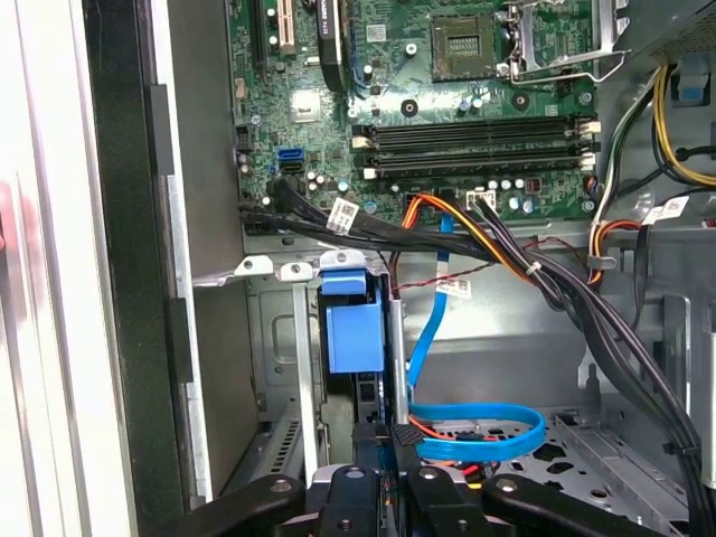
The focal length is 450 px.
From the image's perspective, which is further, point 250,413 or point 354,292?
point 250,413

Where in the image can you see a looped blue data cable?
(481, 450)

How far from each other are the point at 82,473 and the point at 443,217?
0.343 metres

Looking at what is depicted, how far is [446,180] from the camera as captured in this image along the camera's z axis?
29.9 centimetres

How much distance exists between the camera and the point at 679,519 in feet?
0.662

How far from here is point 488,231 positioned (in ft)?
0.872

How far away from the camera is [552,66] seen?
0.935 feet

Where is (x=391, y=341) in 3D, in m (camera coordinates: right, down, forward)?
(0.015, 0.028, 0.184)

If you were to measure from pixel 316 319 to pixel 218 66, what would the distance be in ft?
0.638

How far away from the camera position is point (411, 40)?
0.980 ft

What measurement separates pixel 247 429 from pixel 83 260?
18.3 centimetres

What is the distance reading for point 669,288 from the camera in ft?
0.771

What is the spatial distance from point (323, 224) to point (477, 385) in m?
0.179

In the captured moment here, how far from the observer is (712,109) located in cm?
30.5

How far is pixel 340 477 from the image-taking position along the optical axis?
0.112 metres

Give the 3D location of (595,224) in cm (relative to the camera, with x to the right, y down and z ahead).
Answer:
(15.9, -3.3, 29.2)

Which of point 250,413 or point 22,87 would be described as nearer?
point 250,413

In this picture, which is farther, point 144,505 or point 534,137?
point 534,137
